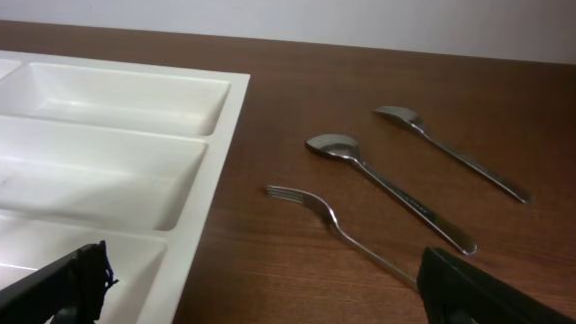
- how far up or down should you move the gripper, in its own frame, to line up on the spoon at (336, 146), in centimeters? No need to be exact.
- You'd move 8 centimeters down.
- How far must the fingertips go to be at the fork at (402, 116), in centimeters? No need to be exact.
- approx 36 centimeters
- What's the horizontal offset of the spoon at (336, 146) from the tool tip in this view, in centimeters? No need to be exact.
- Roughly 8 centimeters to the right.
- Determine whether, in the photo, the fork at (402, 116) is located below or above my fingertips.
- The fork at (402, 116) appears above the fingertips in the photo.
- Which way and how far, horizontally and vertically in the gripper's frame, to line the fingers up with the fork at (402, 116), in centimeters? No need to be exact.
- It's 17 centimeters to the right and 7 centimeters down.
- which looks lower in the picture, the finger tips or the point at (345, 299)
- In the picture, the point at (345, 299) appears lower than the finger tips.
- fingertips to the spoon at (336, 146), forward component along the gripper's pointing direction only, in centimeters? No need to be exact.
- Approximately 25 centimeters.
